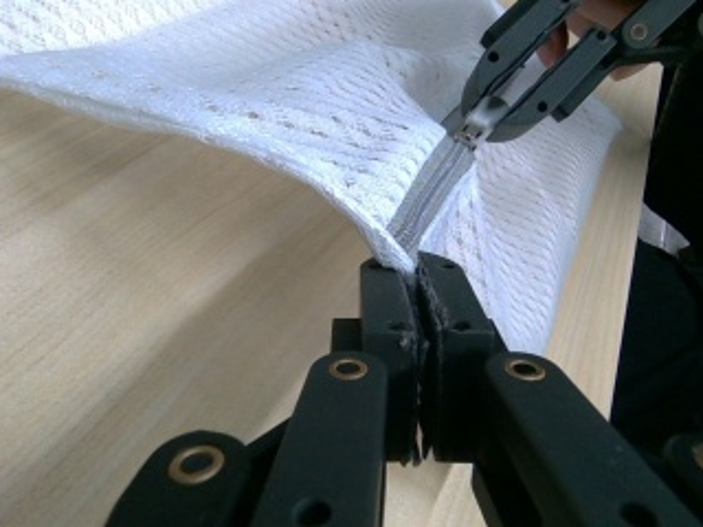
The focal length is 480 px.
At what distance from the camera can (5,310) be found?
10.8 cm

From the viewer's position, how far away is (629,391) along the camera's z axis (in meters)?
0.32

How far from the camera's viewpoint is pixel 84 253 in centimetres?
12.1

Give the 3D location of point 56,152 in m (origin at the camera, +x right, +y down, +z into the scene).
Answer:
(-0.079, -0.030, 0.128)

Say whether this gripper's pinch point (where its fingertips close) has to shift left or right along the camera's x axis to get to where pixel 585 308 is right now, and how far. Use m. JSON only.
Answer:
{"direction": "right", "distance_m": 0.096}

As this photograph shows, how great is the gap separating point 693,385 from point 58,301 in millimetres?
365

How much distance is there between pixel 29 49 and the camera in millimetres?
126

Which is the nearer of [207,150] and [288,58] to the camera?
[207,150]

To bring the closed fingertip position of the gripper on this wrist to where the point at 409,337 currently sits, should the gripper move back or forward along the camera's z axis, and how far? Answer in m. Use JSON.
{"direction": "back", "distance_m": 0.035}

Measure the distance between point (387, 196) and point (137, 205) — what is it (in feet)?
0.24

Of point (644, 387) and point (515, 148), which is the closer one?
point (515, 148)

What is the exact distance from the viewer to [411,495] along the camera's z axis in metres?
0.14

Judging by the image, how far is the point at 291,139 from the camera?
3.84 inches

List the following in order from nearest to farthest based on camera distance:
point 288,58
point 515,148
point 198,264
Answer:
point 198,264 < point 288,58 < point 515,148

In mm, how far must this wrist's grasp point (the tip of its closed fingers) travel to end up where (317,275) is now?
47

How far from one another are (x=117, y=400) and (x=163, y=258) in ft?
0.13

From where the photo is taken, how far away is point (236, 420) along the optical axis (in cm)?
12.2

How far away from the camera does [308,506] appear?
48 millimetres

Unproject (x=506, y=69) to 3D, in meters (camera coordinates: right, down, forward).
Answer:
(0.047, -0.059, 0.142)

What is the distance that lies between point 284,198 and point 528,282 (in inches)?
4.23

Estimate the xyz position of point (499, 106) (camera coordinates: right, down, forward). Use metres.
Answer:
(0.045, -0.048, 0.144)

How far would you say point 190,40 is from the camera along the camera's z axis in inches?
6.65

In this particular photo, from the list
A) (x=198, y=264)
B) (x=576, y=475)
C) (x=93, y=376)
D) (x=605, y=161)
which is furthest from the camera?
(x=605, y=161)

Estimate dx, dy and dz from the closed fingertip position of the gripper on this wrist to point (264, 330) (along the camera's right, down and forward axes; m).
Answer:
(-0.037, 0.012, 0.023)

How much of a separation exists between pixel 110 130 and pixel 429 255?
100 millimetres

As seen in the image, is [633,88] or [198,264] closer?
[198,264]

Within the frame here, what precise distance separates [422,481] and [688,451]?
0.316 ft
